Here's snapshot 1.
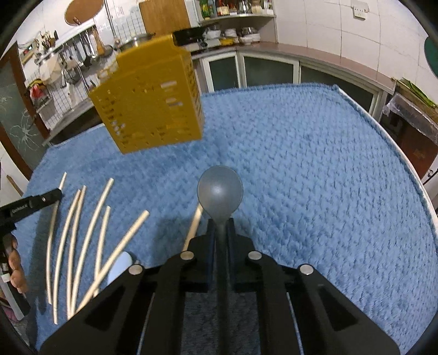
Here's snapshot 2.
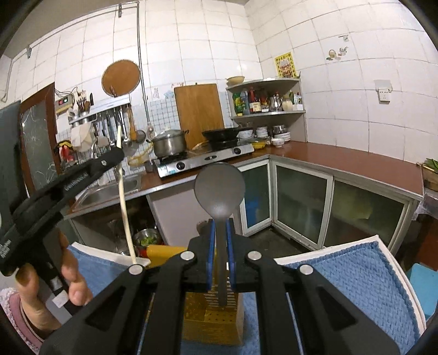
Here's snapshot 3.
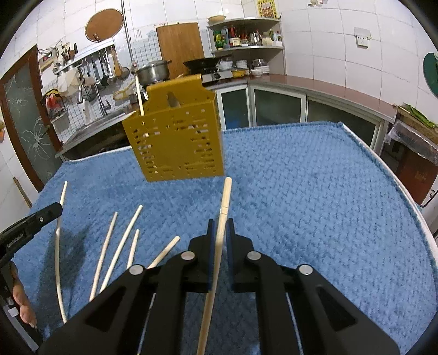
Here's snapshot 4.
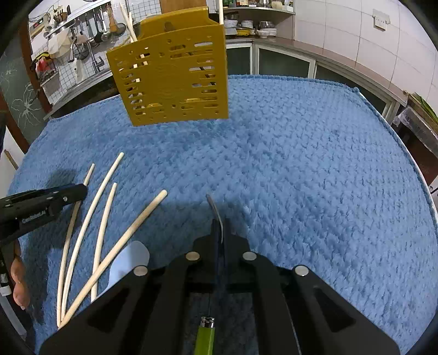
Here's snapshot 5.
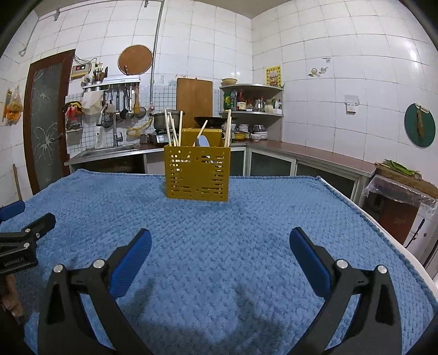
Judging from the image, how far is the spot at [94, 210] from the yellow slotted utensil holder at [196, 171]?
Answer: Looks like 26.8 cm.
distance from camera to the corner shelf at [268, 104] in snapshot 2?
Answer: I'd estimate 147.1 cm.
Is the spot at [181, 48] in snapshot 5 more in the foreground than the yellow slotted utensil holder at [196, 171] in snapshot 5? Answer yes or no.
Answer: No.
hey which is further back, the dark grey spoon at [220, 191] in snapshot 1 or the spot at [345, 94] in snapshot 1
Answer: The spot at [345, 94] in snapshot 1 is the farther one.
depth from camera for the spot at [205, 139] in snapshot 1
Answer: Somewhere near 24.5 cm.
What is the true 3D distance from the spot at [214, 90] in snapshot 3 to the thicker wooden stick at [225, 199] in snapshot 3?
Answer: 116.7 cm
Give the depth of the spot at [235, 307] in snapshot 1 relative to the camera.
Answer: Close to 10.7 cm.
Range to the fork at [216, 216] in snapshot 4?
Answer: Close to 12.2 cm.
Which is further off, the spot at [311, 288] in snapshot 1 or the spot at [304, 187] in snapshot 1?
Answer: The spot at [304, 187] in snapshot 1.
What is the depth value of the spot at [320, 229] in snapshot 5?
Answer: That's 28.4 cm.
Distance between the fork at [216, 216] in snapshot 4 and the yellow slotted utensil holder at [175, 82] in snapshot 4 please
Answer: Somewhere around 16.6 cm.
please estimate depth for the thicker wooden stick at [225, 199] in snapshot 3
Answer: Roughly 13.6 cm.
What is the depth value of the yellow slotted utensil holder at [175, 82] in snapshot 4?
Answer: Looks like 17.8 cm.
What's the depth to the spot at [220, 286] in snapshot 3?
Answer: Roughly 15.0 cm.
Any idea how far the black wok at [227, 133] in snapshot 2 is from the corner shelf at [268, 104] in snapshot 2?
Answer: About 61.2 cm.
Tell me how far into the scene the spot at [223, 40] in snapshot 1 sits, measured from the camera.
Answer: Maybe 103.5 cm.
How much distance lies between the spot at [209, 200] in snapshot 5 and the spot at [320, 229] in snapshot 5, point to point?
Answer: 25.6 cm
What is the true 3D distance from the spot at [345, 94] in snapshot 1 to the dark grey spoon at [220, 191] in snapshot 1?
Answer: Straight line: 42.6 cm.
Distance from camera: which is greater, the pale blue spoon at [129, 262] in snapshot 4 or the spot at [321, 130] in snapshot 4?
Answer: The spot at [321, 130] in snapshot 4.
